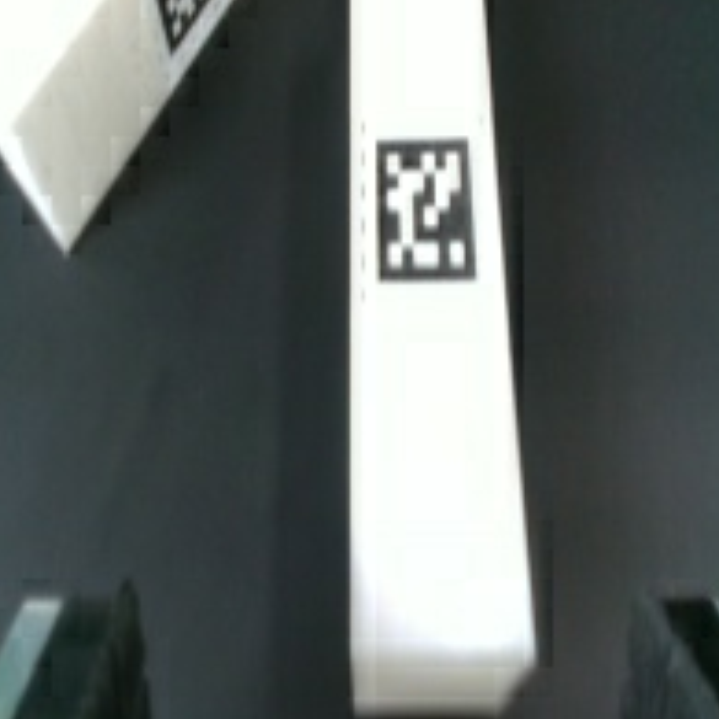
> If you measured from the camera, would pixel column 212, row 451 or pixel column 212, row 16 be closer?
Pixel column 212, row 451
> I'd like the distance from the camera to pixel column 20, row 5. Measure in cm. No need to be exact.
13 centimetres
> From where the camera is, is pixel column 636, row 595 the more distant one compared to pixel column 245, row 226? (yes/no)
No
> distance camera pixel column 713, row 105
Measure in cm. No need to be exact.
16 centimetres
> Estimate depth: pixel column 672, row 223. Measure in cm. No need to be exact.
15 centimetres
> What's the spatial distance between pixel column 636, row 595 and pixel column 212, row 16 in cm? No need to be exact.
14 centimetres
